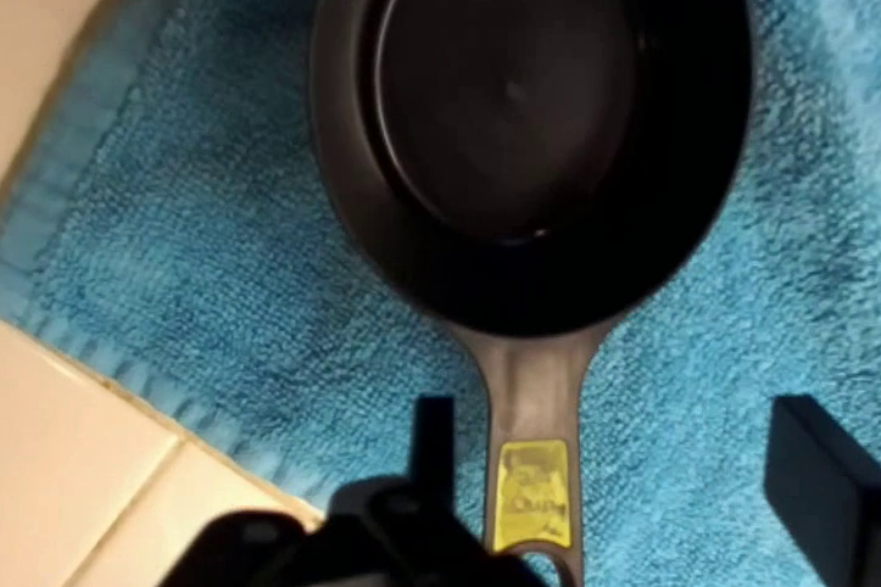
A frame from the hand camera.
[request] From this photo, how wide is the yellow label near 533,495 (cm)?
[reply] Approximately 1.5 cm.
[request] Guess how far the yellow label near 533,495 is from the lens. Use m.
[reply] Approximately 0.178 m.
